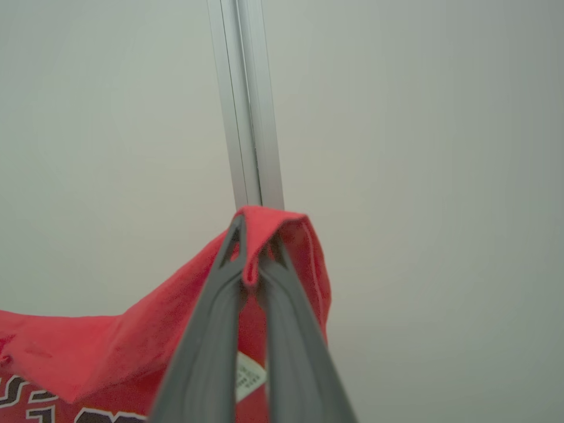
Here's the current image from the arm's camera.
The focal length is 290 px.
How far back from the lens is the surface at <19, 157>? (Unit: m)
0.433 m
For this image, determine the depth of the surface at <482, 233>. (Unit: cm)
36.0 cm
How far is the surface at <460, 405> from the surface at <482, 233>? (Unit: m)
0.242 m
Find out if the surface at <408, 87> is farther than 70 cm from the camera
no
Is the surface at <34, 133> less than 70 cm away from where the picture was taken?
yes
